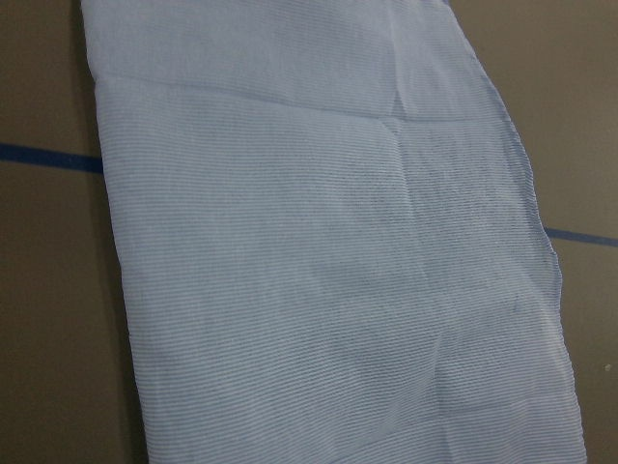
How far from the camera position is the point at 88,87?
26.9 cm

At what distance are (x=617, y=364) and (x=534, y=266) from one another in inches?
7.59

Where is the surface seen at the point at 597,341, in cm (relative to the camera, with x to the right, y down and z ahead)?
(31.3, 11.6, 48.7)

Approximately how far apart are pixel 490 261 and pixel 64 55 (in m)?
0.345

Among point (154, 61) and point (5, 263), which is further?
point (154, 61)

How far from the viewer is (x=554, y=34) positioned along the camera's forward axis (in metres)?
0.531

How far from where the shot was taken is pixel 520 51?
49.3 cm

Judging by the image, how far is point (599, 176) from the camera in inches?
21.14

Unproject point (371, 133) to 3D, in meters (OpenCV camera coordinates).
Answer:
(0.048, -0.078, 0.347)

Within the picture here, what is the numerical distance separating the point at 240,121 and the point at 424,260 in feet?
0.555

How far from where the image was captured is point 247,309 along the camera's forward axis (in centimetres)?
26.9

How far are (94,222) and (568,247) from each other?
459 millimetres

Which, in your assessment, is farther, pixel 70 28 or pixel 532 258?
pixel 532 258

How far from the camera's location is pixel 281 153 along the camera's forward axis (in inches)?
11.93

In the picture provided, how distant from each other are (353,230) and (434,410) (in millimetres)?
144

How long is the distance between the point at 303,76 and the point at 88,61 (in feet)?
0.464

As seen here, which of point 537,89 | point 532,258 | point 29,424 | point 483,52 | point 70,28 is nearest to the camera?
point 29,424

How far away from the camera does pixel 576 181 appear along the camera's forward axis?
512 mm

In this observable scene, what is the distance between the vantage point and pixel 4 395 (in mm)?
228

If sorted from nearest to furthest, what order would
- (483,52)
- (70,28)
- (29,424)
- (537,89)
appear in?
1. (29,424)
2. (70,28)
3. (483,52)
4. (537,89)

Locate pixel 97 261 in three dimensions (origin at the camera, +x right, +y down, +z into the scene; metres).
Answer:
(-0.121, 0.015, 0.256)

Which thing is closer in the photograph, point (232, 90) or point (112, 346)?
point (112, 346)

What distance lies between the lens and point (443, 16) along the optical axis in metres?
0.429
